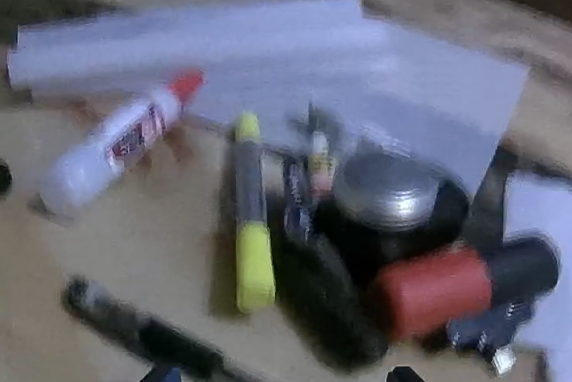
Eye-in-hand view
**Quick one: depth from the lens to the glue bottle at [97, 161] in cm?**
23.7

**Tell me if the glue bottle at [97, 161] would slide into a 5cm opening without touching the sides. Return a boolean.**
true

